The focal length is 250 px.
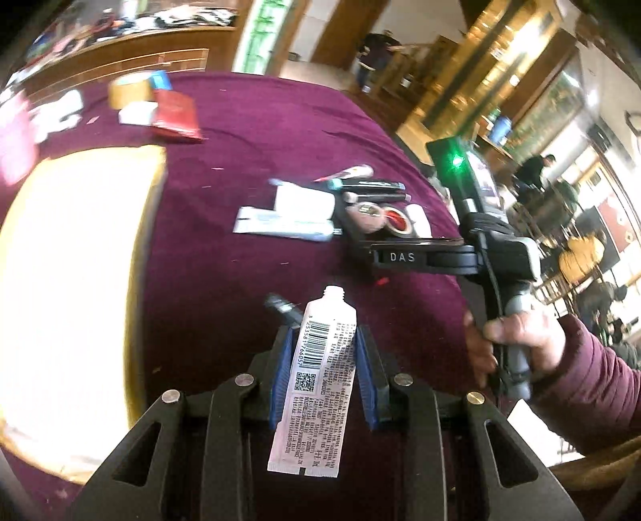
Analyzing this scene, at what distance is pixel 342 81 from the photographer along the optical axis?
3184mm

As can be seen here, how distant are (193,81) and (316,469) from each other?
2.224 ft

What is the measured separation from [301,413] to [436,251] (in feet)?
0.432

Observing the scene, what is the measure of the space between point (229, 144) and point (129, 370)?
314mm

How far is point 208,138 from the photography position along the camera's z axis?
29.8cm

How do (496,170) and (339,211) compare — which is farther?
(496,170)

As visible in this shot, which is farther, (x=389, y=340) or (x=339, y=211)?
(x=339, y=211)

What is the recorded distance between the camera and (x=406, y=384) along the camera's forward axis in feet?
0.246

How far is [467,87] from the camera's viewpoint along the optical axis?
1314 mm

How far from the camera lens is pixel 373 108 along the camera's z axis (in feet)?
8.005

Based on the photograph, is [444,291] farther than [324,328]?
Yes

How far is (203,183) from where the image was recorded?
0.256 m

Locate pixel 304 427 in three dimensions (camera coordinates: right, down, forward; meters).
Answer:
(-0.007, 0.069, 0.093)

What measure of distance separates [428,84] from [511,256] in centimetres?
370.2

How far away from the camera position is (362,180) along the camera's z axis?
339 millimetres

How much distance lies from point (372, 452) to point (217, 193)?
12.39 inches

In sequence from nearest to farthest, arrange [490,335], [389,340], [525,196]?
[490,335] < [389,340] < [525,196]

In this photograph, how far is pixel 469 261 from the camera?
0.470 feet

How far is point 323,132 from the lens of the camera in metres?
0.418

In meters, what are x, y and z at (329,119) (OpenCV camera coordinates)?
(0.016, -0.328, 0.462)

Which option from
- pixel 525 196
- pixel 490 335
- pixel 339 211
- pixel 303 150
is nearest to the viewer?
pixel 490 335

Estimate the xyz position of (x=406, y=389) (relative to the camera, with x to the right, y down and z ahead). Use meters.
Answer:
(0.029, 0.040, 0.072)

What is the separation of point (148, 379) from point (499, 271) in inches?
10.47
